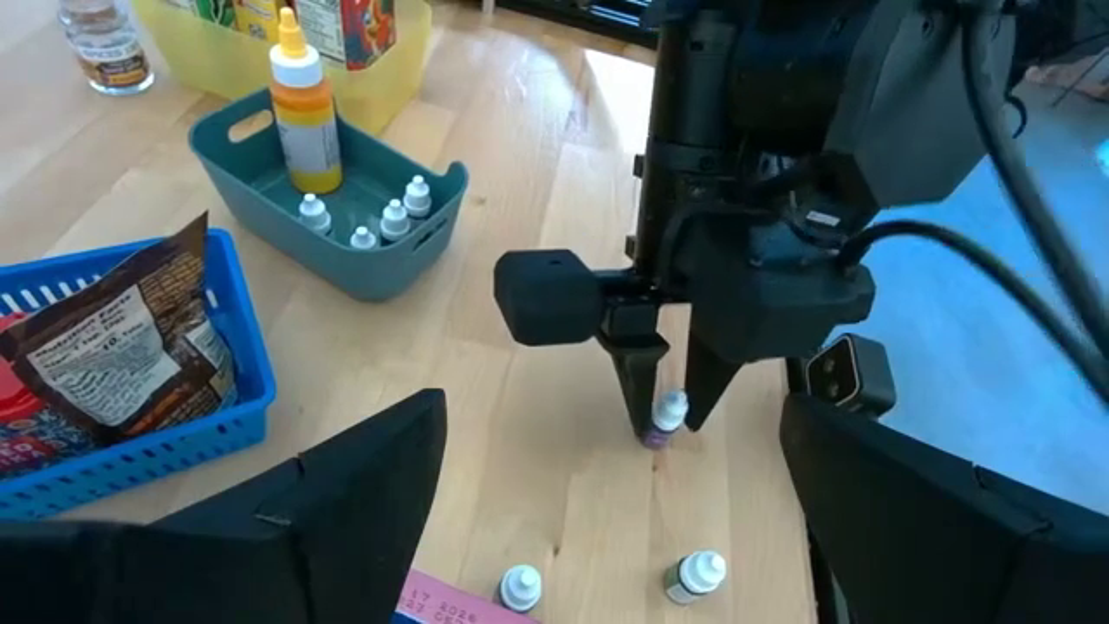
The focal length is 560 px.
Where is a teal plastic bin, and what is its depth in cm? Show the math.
Location: (378, 271)
Edges: (194, 151), (446, 245)
Span in pixels = √((446 - 194)² + (245 - 151)²) = 269 px
Actual span ≈ 15.8 cm
Depth = focal length · actual span / span in pixels = 560 · 15.8 / 269 = 32.9 cm
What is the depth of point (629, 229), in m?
0.444
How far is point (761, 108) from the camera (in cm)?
19.4
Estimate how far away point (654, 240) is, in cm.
25.6
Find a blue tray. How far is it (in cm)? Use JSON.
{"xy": [94, 475], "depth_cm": 23.1}
